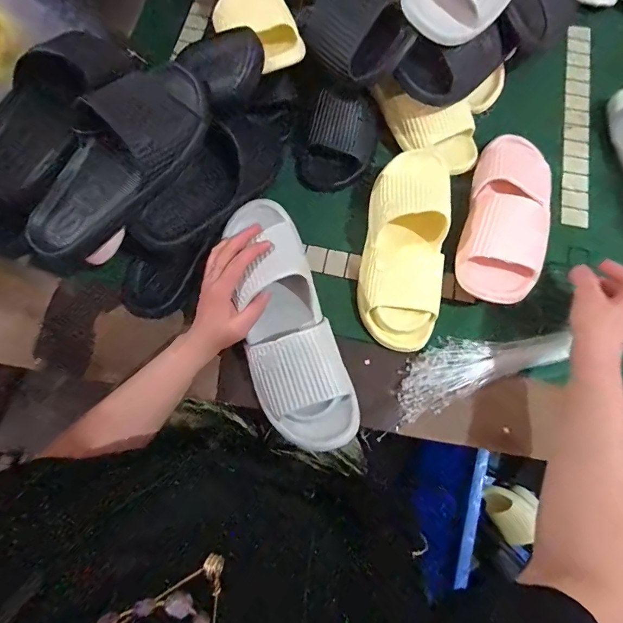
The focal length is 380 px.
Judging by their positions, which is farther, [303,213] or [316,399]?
[303,213]

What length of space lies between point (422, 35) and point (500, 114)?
0.782 ft

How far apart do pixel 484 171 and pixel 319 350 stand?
0.35 meters

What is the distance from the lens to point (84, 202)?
0.43 metres

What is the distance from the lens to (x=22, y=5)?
492mm

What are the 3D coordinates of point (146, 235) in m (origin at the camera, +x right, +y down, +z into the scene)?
(-0.215, -0.099, 0.489)

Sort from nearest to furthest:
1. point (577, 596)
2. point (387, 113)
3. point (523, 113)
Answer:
point (577, 596)
point (387, 113)
point (523, 113)

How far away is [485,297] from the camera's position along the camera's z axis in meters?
0.47

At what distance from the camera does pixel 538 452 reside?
0.45 meters

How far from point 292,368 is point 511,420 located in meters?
0.28

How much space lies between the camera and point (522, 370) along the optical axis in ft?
1.58

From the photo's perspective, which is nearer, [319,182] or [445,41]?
[445,41]

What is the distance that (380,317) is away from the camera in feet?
1.57

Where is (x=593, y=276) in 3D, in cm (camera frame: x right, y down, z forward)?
(31.8, -4.0, 42.4)

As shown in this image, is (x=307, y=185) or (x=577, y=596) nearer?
(x=577, y=596)

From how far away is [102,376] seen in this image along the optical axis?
52.5cm

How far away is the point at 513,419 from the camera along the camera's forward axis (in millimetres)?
463

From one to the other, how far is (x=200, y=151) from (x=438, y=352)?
390 millimetres

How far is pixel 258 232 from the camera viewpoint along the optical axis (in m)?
0.47

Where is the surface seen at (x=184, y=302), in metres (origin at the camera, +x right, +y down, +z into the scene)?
(-0.179, -0.013, 0.530)

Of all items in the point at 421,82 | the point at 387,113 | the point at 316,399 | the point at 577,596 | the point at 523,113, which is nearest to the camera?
the point at 577,596

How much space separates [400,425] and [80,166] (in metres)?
0.49

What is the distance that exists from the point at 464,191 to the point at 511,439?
13.89 inches
